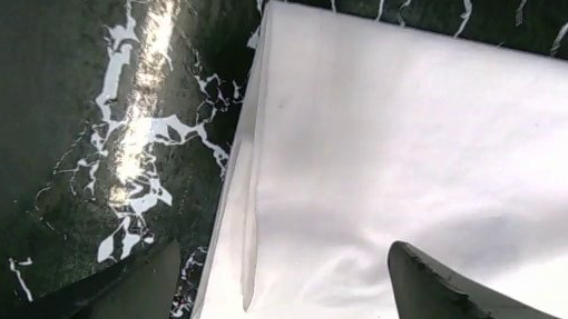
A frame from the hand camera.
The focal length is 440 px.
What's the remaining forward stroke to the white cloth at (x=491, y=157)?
6 cm
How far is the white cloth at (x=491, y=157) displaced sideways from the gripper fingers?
right 9 cm
